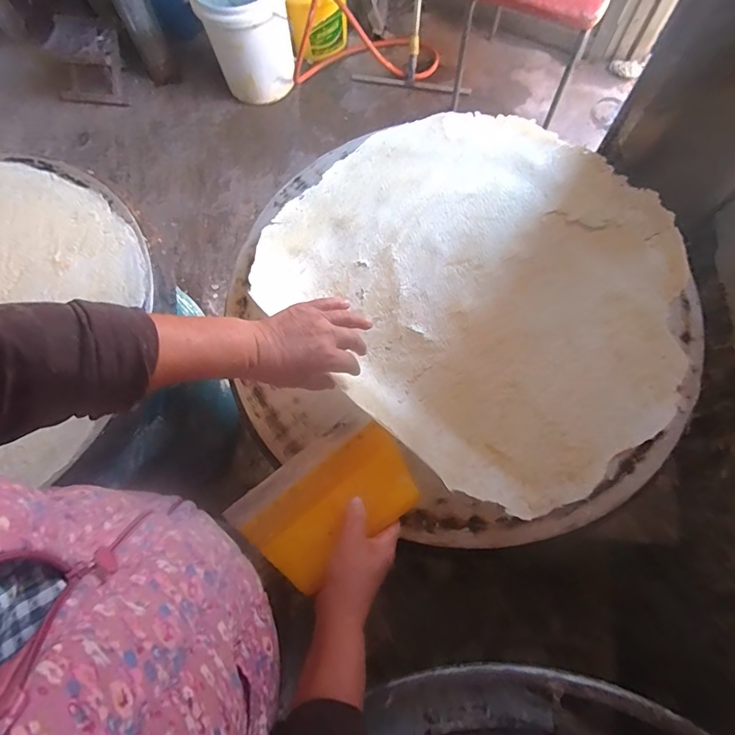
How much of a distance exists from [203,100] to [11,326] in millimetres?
1836

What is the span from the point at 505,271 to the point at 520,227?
8.1 cm

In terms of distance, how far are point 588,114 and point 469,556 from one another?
5.397 ft

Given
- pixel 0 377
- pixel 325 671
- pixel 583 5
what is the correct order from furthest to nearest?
1. pixel 583 5
2. pixel 325 671
3. pixel 0 377

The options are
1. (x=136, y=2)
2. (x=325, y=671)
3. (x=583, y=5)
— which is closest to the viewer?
(x=325, y=671)

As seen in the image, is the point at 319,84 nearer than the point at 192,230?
No

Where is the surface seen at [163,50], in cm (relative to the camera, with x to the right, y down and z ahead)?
(-80.6, -125.7, 175.4)

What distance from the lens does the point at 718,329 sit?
0.878m

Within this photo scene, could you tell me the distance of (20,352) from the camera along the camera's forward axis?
0.274 meters

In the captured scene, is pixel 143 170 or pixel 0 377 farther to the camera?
pixel 143 170

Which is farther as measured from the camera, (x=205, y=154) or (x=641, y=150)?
(x=205, y=154)

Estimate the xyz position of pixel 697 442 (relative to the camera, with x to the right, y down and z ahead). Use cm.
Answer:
(65.1, 14.7, 90.4)

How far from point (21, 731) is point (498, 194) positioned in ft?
2.342

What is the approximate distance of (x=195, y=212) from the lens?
1.603 m

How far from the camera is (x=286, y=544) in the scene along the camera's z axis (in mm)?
470

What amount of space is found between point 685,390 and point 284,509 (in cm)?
51.2

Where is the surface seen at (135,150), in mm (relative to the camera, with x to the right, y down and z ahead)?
(-873, -818, 1676)

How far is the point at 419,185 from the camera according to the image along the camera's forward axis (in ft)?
2.244

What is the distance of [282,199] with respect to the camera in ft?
2.265

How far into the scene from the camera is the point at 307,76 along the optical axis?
70.83 inches

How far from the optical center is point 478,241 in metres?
0.645

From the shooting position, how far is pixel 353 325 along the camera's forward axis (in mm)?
488

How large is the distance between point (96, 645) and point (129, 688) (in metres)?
0.023
